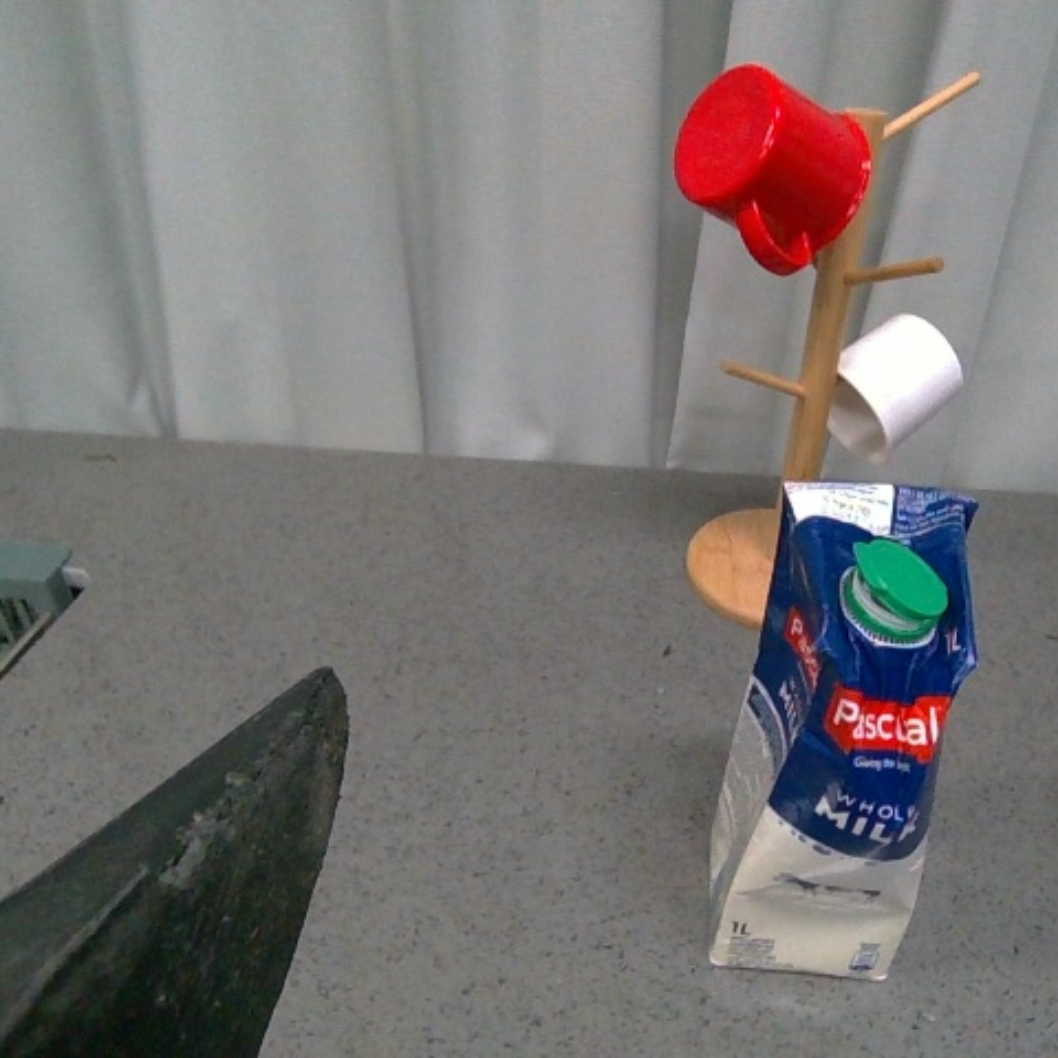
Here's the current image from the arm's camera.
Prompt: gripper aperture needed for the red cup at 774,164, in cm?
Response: The span of the red cup at 774,164 from edge to edge is 6.6 cm.

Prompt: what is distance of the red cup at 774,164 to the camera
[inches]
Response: The distance between the lens and the red cup at 774,164 is 15.5 in.

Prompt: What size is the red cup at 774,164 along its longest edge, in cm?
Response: The physical length of the red cup at 774,164 comes to roughly 9.3 cm.

